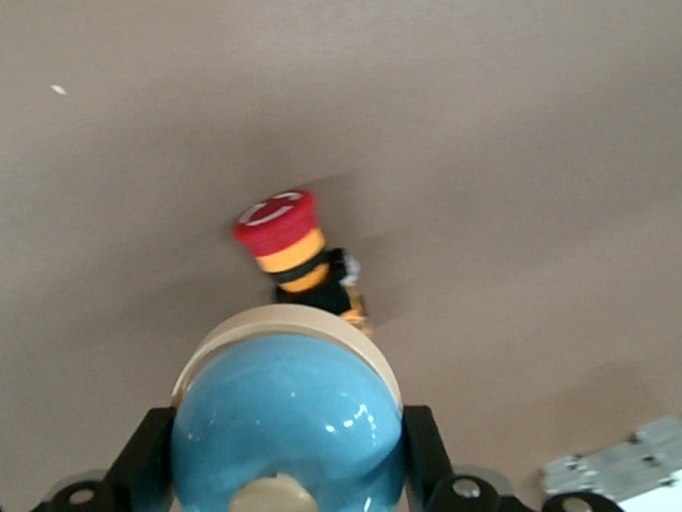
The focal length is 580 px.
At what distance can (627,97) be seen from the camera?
0.850ft

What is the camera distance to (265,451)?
12.7 centimetres

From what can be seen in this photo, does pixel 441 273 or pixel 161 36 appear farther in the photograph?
pixel 441 273

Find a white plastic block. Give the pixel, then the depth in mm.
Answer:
[646,494], 288 mm

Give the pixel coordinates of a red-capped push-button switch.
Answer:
(286,241)

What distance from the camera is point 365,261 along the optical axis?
0.919 feet

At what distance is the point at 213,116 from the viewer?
255 mm

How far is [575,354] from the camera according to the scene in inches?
11.85

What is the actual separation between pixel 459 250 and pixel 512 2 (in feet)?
0.37

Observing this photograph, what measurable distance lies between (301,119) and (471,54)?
80mm

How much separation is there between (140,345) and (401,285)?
0.435ft

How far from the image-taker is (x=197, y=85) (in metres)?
0.25

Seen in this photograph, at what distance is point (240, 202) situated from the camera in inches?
10.57

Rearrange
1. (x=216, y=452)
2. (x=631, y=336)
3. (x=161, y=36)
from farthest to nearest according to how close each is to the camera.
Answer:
(x=631, y=336)
(x=161, y=36)
(x=216, y=452)

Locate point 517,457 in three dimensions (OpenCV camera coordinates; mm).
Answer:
(94, 107, 320)

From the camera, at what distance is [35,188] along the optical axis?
26.3 cm

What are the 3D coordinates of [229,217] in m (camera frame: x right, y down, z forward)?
(-0.052, -0.018, 0.271)

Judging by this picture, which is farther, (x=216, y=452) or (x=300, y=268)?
(x=300, y=268)

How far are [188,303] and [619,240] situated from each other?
210mm
